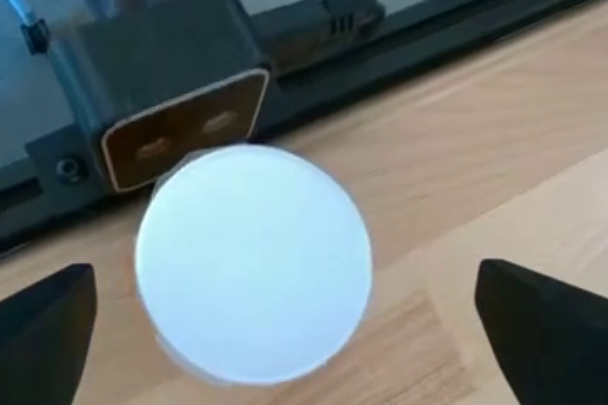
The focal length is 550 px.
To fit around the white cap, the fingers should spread 4.5 cm.
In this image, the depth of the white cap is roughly 10.5 cm.
